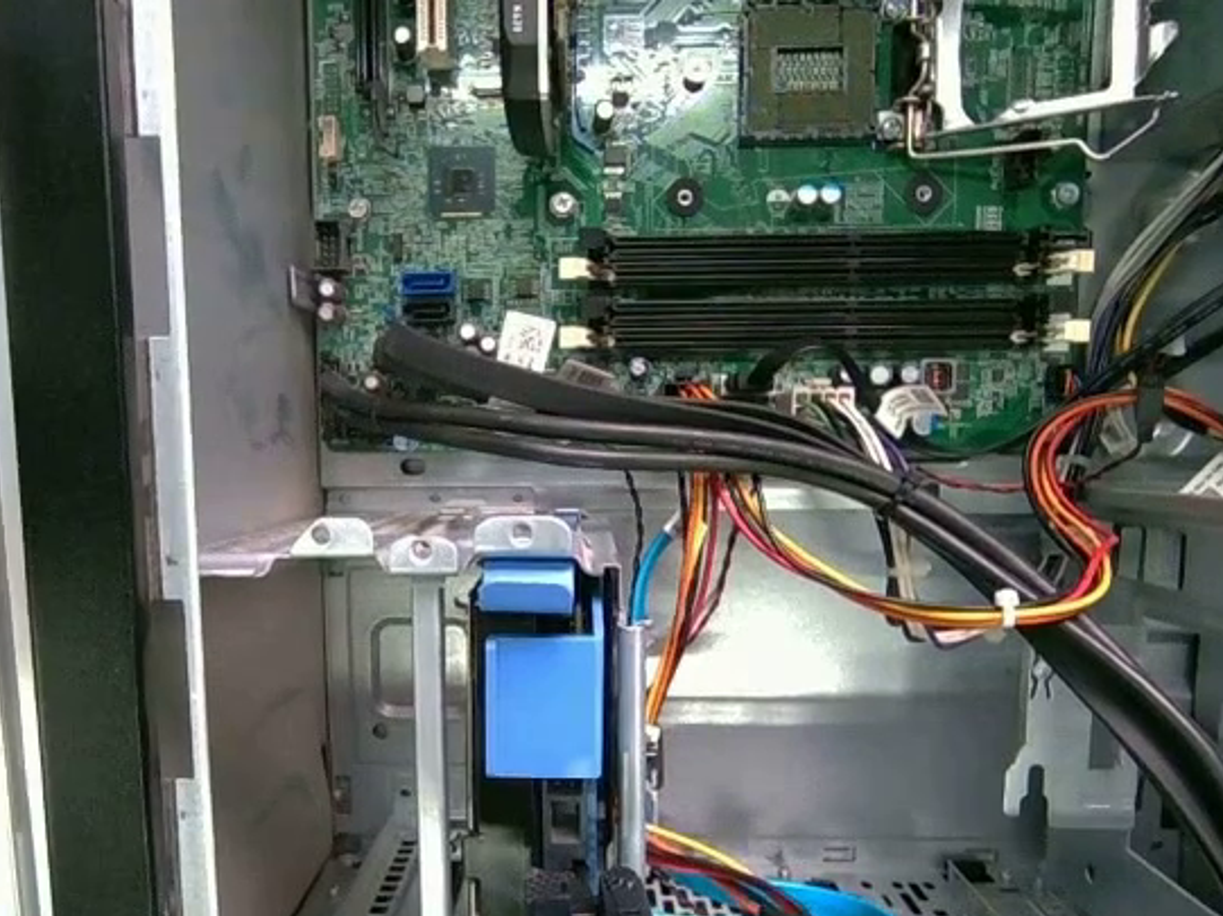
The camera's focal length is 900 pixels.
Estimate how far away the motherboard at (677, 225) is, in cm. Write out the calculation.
Physical size ≈ 23.9 cm
Edge pixels: (317, 225), (1081, 225)
Size in pixels = 1081 - 317 = 764 px
Distance = focal length · physical size / size in pixels = 900 · 23.9 / 764 = 28.2 cm
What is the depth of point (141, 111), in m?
0.14
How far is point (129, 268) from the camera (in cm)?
14.5
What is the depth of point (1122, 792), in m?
0.25
